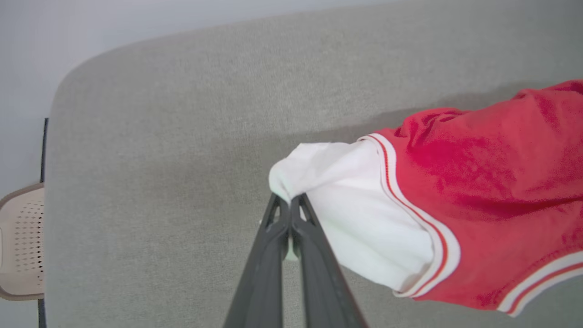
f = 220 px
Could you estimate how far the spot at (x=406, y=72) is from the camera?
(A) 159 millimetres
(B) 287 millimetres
(B)
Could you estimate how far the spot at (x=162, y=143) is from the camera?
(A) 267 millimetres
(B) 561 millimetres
(A)
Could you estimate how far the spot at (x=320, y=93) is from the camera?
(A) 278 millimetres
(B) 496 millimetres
(A)
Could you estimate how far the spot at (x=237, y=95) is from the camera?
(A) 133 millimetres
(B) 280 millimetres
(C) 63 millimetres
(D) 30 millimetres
(B)
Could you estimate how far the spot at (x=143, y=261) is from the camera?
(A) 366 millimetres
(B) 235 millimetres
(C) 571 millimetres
(B)
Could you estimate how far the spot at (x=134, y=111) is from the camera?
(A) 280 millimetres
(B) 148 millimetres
(A)
